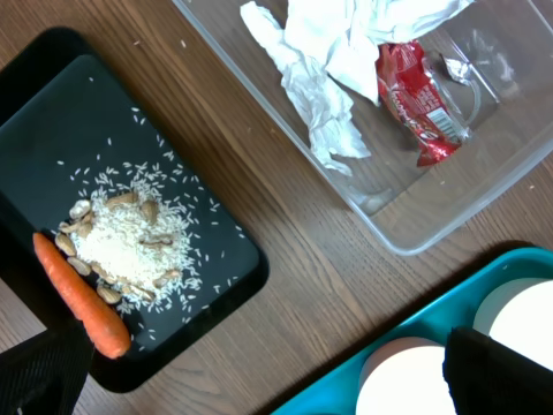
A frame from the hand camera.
Using screen coordinates where y increases downward, is the dy needed to move a cursor from the red wrapper to the carrot negative or positive?
1. negative 2. positive
2
Starting at the carrot in the picture, which direction, right or left, leads horizontally to the red wrapper?
1. left 2. right
2
Would a small rightward shift of the gripper, as seen by the wrist camera, take it away from or toward the red wrapper?
1. away from 2. toward
2
If the carrot swapped spots with whatever lies at the centre of the frame, would the carrot head right or left?
1. left 2. right
2
